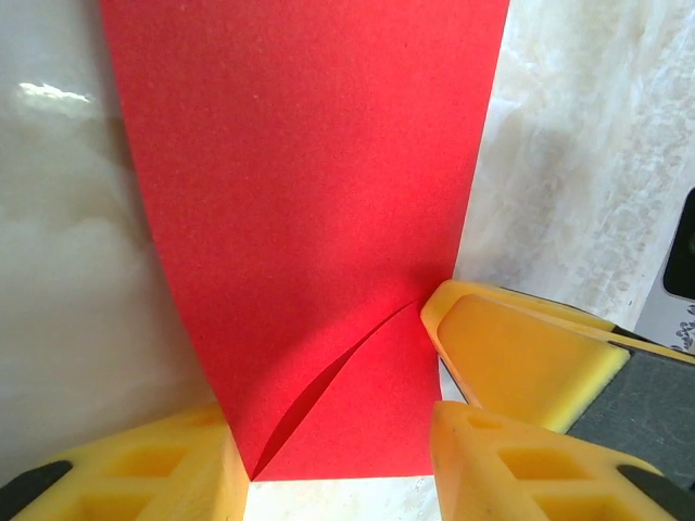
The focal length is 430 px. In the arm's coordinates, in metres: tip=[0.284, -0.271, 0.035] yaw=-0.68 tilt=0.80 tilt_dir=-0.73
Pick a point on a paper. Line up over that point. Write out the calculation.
Paper: at (315, 217)
Spot straight below the gripper: (293, 380)
Error right in the image ~ 0.011 m
Error up in the image ~ 0.039 m
Image right, in the arm's axes = (cos(yaw), sin(yaw)) = (cos(-0.68), sin(-0.68)) = (0.778, -0.629)
Image up, in the arm's axes = (-sin(yaw), cos(yaw)) = (0.629, 0.778)
Move = error right * image right + error up * image up = 0.011 * (0.778, -0.629) + 0.039 * (0.629, 0.778) = (0.033, 0.023) m
New position = tip + move = (0.284, -0.271) + (0.033, 0.023) = (0.317, -0.248) m
Length of the move = sqrt(0.033**2 + 0.023**2) = 0.040 m
Lined up before the move (within 0.02 m)? 0.040 >= 0.02, so no
